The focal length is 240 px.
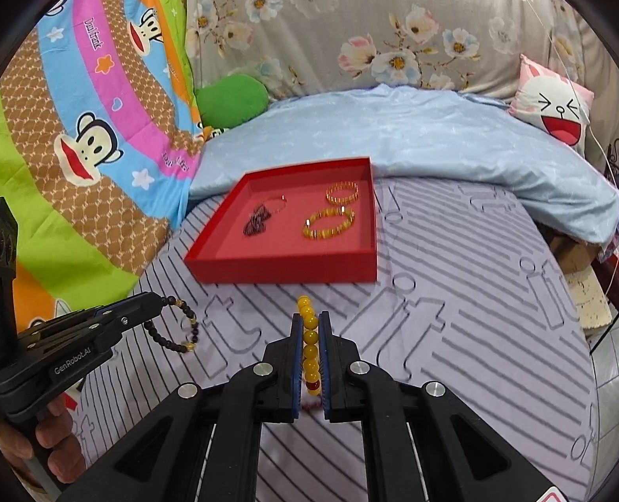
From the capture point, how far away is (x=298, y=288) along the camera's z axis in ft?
0.907

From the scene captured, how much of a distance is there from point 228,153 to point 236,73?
696 mm

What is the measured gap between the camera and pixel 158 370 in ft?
0.748

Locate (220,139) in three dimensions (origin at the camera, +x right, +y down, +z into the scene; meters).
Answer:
(-0.330, -0.417, 0.796)

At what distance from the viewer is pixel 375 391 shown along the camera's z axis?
0.192 ft

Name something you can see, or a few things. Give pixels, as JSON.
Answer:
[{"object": "yellow bead bracelet", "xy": [310, 343]}]

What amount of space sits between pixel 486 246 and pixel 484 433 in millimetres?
286

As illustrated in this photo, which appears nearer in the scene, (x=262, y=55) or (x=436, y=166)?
(x=436, y=166)

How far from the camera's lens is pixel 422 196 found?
1.161 ft

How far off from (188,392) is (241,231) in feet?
1.135

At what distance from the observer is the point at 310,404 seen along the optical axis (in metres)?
0.181

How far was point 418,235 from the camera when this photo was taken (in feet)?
0.969

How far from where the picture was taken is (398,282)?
0.252 m

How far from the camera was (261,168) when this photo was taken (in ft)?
1.559

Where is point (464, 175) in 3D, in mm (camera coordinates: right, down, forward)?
(277, -138, 360)

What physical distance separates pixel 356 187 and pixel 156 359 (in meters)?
0.395

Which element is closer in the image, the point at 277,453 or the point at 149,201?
the point at 277,453
